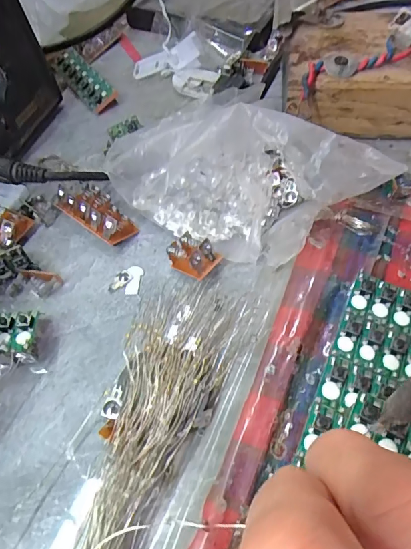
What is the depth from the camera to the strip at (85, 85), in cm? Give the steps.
Opposite edges: (58, 56), (108, 106)
Actual span parallel to the image plane ≈ 5.2 cm
Span in the image = √((108 − 58)² + (106 − 56)²) = 71 px
Focal length ≈ 430 px
Distance from the camera = focal length × actual span / span in the image = 430 × 5.2 / 71 = 31.5 cm
